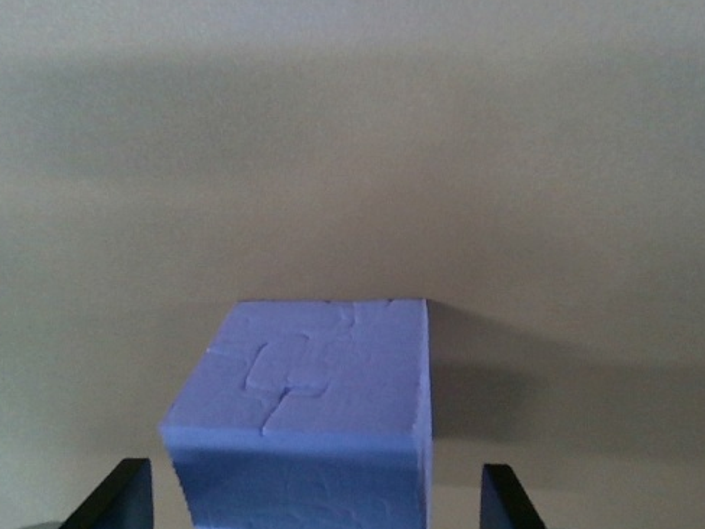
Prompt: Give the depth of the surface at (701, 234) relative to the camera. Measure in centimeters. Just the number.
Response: 14.7

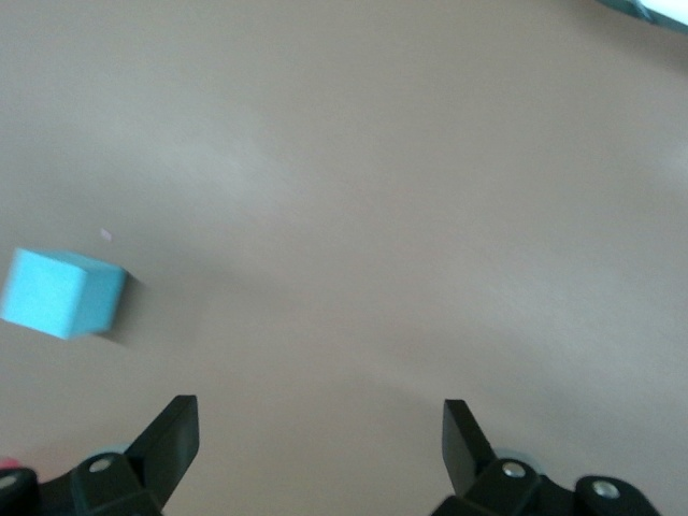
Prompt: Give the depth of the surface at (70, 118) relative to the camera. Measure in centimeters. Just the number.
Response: 40.5

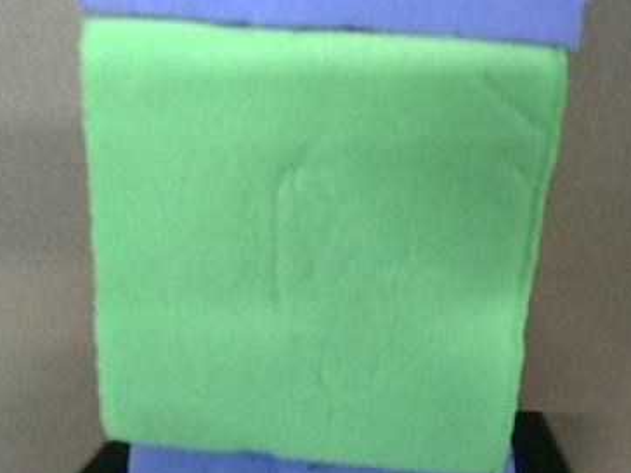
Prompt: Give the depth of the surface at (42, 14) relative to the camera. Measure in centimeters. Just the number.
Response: 14.4

